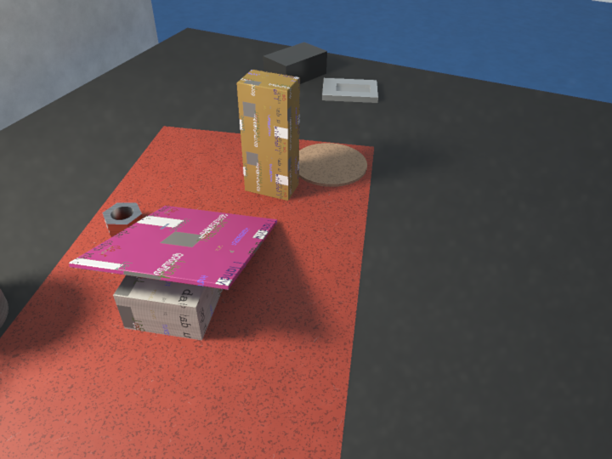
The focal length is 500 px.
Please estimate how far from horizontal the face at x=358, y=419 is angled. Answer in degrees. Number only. 0
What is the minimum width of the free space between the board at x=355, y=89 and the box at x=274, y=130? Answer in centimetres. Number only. 23.8
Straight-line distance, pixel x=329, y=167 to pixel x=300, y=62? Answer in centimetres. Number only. 27.1
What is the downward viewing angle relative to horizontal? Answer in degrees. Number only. 41
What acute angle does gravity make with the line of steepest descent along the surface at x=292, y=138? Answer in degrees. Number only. 0
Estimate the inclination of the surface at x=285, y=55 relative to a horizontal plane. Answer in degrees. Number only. 0
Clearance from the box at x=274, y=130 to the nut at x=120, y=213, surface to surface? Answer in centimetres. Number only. 12.9
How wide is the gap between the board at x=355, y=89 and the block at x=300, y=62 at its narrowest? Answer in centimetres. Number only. 2.5
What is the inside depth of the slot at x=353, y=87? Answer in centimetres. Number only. 0.6
